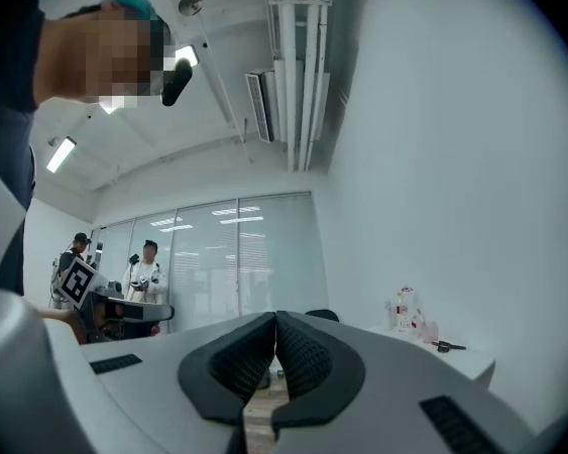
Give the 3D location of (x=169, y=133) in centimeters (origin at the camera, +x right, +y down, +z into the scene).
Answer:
(-187.9, -160.2, 197.0)

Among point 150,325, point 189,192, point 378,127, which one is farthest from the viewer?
point 189,192

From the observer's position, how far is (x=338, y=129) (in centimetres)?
161.2

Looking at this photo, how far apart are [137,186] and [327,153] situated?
12.632ft

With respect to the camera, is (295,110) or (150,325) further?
(295,110)

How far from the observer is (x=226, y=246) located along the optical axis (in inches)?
78.94

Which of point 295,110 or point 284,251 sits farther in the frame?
point 284,251

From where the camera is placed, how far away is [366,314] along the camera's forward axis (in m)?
1.221

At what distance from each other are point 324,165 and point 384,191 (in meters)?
1.570

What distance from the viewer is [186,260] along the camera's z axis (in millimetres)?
1955

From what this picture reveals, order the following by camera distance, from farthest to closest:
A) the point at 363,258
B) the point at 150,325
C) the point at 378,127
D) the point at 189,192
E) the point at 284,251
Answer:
1. the point at 189,192
2. the point at 284,251
3. the point at 363,258
4. the point at 378,127
5. the point at 150,325

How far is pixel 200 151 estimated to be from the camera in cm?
263.2

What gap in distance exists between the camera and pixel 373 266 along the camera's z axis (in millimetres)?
1150

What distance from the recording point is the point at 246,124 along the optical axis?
2125 millimetres

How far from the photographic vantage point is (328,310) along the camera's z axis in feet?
5.342

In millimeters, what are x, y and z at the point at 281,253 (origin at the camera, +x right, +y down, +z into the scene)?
(-25, 345, 1943)

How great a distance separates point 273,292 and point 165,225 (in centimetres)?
208.1

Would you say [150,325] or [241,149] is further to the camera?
[241,149]

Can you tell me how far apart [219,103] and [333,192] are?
6.909 ft

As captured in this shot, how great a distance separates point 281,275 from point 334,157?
168.1 centimetres

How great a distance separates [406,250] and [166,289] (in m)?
2.327

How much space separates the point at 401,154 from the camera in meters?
0.738

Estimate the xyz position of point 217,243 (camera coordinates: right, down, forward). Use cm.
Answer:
(-93.8, 22.9, 202.5)
